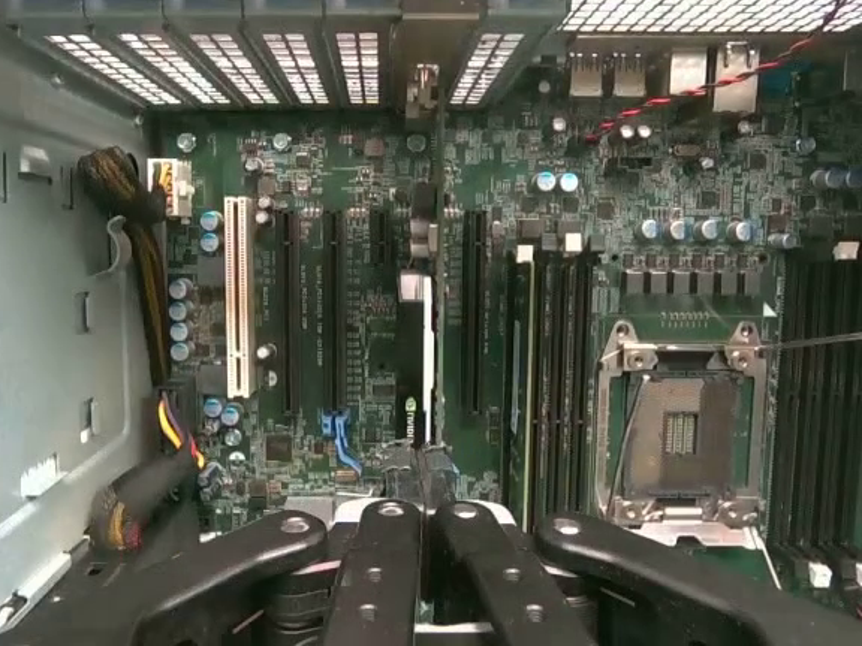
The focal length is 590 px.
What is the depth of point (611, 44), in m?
0.23
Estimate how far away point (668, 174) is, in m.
0.26
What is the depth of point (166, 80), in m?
0.20
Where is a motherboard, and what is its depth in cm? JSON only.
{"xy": [527, 302], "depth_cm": 24.0}
